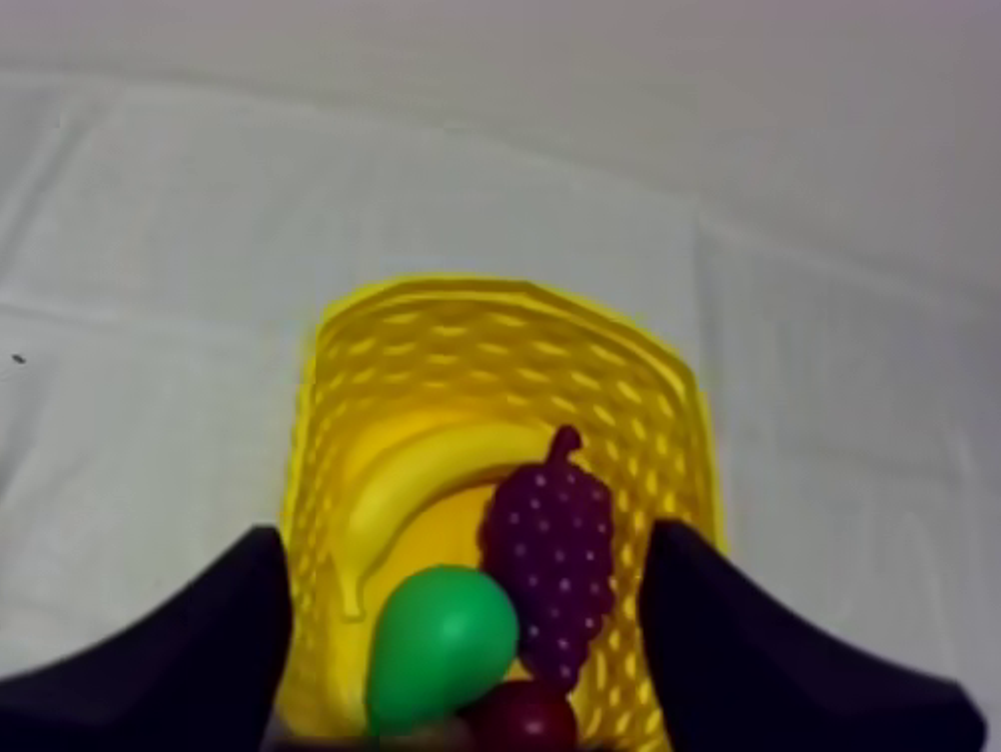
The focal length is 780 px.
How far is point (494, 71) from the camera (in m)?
0.494
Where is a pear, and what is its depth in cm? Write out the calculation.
Position in the image: (440, 639)
Endpoints: (370, 652), (516, 652)
Apparent size = 516 - 370 = 146 px
Actual size ≈ 5.8 cm
Distance from the camera = focal length * actual size / apparent size = 780 * 5.8 / 146 = 31.0 cm
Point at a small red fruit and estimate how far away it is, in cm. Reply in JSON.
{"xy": [524, 717], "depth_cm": 27.9}
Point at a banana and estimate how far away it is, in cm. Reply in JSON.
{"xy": [412, 481], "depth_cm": 35.8}
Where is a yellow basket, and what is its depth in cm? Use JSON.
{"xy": [402, 321], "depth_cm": 34.1}
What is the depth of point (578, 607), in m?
0.334
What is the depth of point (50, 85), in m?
0.466
